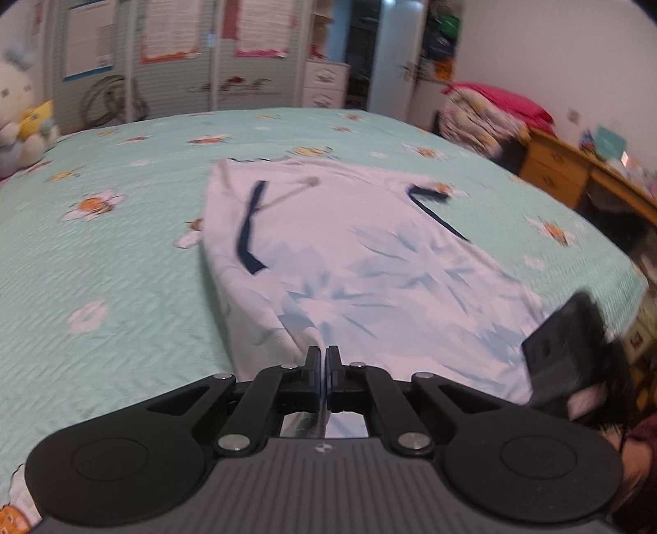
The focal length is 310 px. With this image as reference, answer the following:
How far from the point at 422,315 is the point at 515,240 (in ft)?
1.197

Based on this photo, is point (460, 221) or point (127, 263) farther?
point (460, 221)

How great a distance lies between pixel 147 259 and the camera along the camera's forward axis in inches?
14.35

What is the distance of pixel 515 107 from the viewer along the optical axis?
4.562ft

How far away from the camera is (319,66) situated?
2.089 metres

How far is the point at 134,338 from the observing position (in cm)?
26.1

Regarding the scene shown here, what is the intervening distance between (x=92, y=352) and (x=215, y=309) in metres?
0.145

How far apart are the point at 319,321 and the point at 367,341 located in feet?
0.173

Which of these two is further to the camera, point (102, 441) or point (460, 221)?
point (460, 221)

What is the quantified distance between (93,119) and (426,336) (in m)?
2.568

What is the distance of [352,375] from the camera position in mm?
108

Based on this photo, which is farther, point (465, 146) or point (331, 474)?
point (465, 146)

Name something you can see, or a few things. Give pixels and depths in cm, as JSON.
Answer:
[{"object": "bed", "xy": [123, 230], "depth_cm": 41.0}]

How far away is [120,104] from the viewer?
1626mm

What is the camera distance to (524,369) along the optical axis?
0.274 m

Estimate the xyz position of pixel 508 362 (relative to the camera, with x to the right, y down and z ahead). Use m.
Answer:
(0.203, 0.092, 0.283)

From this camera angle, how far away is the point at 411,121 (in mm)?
2620

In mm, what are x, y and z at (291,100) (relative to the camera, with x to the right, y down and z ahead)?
(-266, -1456, 2203)
